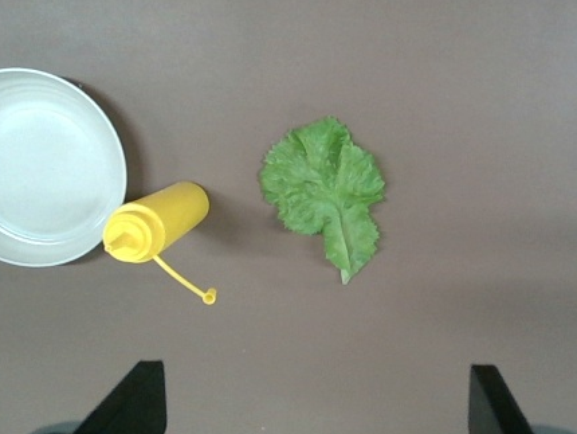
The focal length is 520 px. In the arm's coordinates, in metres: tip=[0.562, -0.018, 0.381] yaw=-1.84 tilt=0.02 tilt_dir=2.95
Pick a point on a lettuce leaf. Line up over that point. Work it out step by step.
Lettuce leaf: pixel (321, 182)
Spot straight below the gripper: (341, 198)
Gap right in the image ≈ -0.020 m
Gap up in the image ≈ 0.017 m
Image right, in the arm's axes = (cos(yaw), sin(yaw)) = (cos(-1.84), sin(-1.84)) = (-0.266, -0.964)
Image up, in the arm's axes = (-sin(yaw), cos(yaw)) = (0.964, -0.266)
Move = gap right × image right + gap up × image up = -0.020 × (-0.266, -0.964) + 0.017 × (0.964, -0.266) = (0.022, 0.015) m
Goal = tip + move = (0.562, -0.018) + (0.022, 0.015) = (0.584, -0.003) m
Distance to move = √(0.022² + 0.015²) = 0.027 m
Lined up already (within 0.02 m)? 0.027 ≥ 0.02, so no
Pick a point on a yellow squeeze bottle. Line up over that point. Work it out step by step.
Yellow squeeze bottle: pixel (148, 225)
Spot straight below the gripper: (341, 198)
Gap right in the image ≈ -0.145 m
Gap up in the image ≈ 0.002 m
Image right, in the arm's axes = (cos(yaw), sin(yaw)) = (cos(-1.84), sin(-1.84)) = (-0.266, -0.964)
Image up, in the arm's axes = (-sin(yaw), cos(yaw)) = (0.964, -0.266)
Move = gap right × image right + gap up × image up = -0.145 × (-0.266, -0.964) + 0.002 × (0.964, -0.266) = (0.040, 0.139) m
Goal = tip + move = (0.562, -0.018) + (0.040, 0.139) = (0.602, 0.121) m
Distance to move = √(0.040² + 0.139²) = 0.145 m
Lined up already (within 0.02 m)? 0.145 ≥ 0.02, so no
